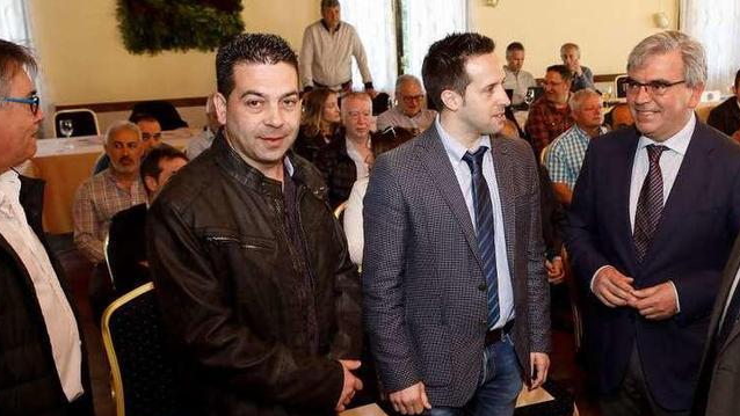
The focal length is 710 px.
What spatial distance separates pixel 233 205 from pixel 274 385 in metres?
0.41

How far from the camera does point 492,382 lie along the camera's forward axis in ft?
6.99

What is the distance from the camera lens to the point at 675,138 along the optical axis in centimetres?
209

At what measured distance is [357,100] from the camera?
437 centimetres

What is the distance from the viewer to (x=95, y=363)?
163 inches

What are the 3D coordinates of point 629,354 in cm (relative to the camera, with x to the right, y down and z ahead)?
(79, 45, 215)

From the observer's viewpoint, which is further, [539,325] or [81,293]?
[81,293]

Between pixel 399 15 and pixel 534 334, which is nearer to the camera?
pixel 534 334

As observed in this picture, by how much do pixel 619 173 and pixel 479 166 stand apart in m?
0.51

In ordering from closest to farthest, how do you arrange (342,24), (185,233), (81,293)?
(185,233) → (81,293) → (342,24)

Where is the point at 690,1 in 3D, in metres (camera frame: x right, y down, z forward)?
(4.84, -3.11, 10.43)

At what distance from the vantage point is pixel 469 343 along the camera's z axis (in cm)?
197

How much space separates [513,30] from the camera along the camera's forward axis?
9.85m

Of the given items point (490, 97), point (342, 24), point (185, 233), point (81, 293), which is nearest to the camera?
point (185, 233)

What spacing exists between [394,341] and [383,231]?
0.31 m

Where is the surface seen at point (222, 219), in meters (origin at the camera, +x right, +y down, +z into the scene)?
(-0.32, 0.03, 1.57)

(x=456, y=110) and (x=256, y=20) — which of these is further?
(x=256, y=20)

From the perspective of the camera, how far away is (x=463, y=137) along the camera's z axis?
197 cm

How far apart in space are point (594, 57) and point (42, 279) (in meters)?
9.84

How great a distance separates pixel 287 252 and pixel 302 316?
165mm

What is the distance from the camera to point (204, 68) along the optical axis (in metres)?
8.77

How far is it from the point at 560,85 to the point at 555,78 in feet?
0.26

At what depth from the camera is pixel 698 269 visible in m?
2.07
